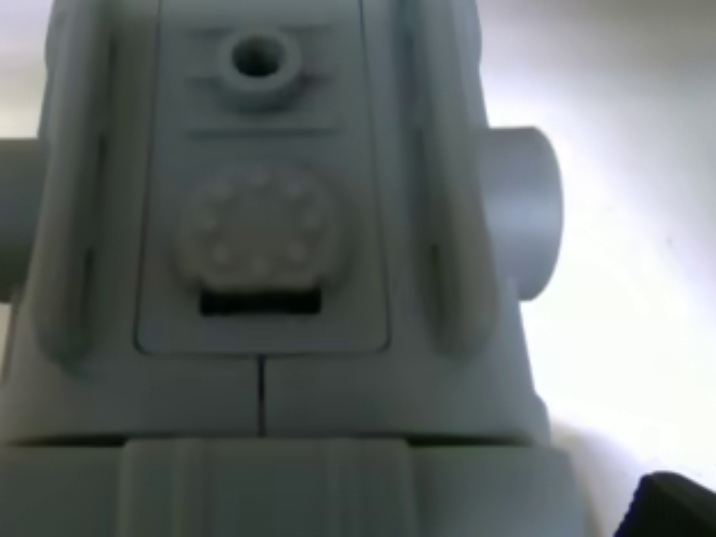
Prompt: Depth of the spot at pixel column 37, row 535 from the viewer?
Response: Approx. 5.9 cm

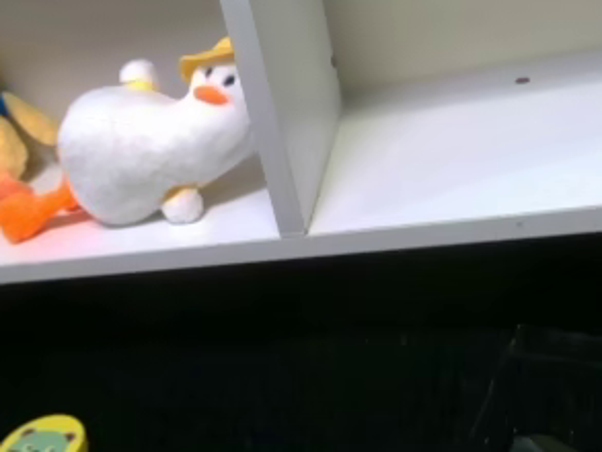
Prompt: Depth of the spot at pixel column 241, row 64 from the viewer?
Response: Approx. 28.8 cm

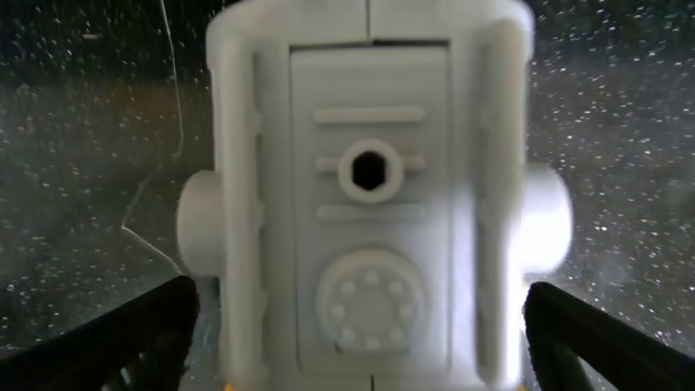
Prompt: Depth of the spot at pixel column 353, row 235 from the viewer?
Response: Approx. 7.4 cm

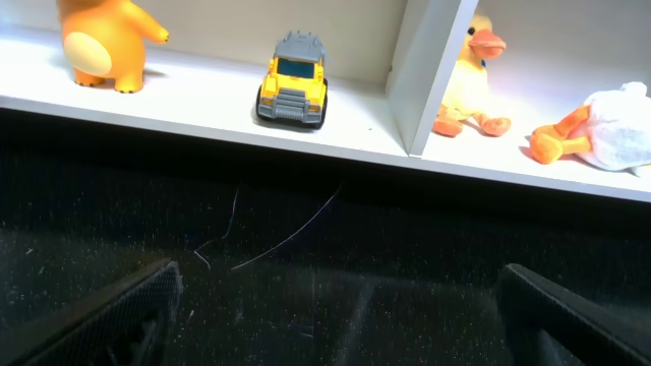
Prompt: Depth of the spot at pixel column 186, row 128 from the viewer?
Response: Approx. 28.2 cm

